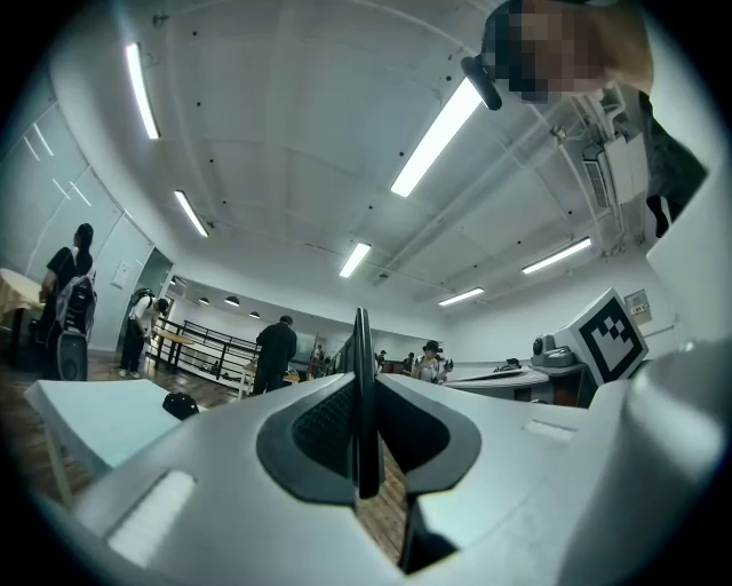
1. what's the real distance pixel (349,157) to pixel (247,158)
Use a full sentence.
The distance of pixel (349,157) from pixel (247,158) is about 1.69 meters.
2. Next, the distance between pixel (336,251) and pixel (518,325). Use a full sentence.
The distance from pixel (336,251) to pixel (518,325) is 5.00 meters.
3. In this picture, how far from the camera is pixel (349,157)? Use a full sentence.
The image puts pixel (349,157) at a depth of 2.04 meters.
